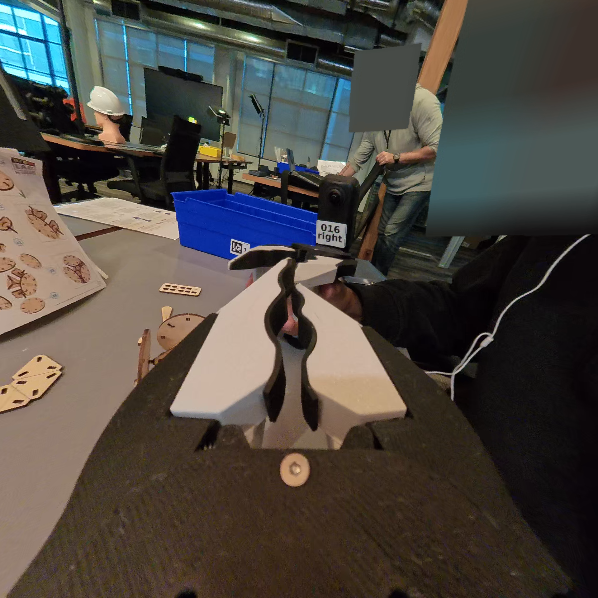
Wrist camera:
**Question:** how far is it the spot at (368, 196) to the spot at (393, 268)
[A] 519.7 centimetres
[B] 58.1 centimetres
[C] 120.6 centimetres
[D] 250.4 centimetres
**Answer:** C

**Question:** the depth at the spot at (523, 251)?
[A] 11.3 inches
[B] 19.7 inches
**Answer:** A

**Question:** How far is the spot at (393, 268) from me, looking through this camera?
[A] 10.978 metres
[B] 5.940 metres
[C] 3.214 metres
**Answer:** C

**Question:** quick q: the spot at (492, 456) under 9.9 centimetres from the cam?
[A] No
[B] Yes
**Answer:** A

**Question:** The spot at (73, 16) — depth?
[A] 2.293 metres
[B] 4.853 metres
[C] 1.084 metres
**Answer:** B

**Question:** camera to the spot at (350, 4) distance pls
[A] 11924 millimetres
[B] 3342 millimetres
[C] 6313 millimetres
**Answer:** B

